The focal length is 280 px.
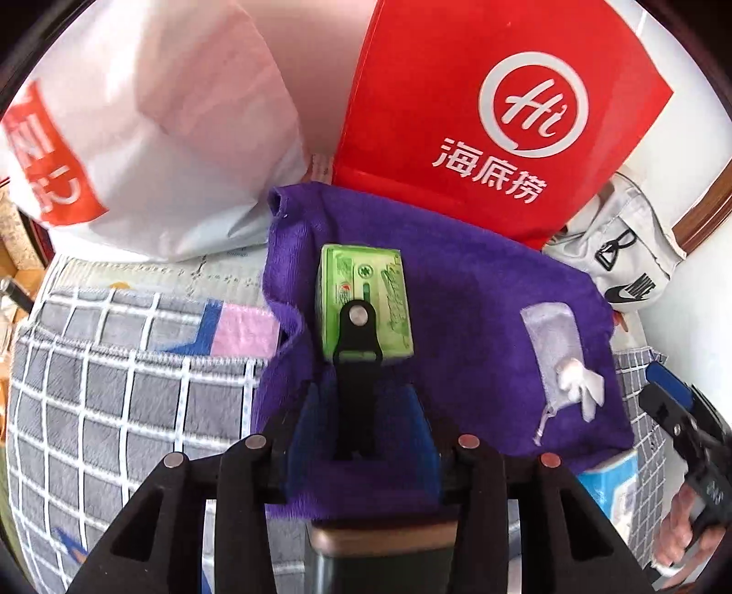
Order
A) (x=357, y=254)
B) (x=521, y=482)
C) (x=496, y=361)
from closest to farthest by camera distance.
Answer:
(x=521, y=482)
(x=357, y=254)
(x=496, y=361)

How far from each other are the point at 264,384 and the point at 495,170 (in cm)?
20.7

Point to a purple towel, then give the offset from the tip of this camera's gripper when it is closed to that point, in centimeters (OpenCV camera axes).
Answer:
[457,311], offset (7.6, -4.0, 8.3)

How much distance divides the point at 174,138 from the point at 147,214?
52 mm

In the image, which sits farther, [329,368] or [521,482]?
[329,368]

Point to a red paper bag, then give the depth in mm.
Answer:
[481, 114], 132 mm

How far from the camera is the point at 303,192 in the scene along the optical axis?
0.164 meters

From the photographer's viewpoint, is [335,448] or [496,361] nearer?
[335,448]

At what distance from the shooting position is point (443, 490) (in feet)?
0.207

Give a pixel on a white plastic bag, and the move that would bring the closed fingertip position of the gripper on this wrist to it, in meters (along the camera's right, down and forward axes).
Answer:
(160, 136), offset (-0.077, -0.105, -0.060)

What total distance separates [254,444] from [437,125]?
0.195 metres

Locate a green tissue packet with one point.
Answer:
(389, 289)

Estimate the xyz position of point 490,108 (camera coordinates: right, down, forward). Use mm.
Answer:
(81, -131, 126)

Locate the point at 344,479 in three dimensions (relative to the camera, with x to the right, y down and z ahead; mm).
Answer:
(-9, 80, 123)

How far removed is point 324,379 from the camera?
156mm

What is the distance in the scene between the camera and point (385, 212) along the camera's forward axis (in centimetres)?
20.1

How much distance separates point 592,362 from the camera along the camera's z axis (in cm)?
23.0

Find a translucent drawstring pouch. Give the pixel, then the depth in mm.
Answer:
[554, 347], 225 mm

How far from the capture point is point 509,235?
23.1 cm

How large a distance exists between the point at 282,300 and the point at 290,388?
0.047 meters

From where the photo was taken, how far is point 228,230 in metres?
0.157

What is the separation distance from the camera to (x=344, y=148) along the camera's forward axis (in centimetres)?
17.2

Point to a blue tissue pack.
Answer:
(613,484)
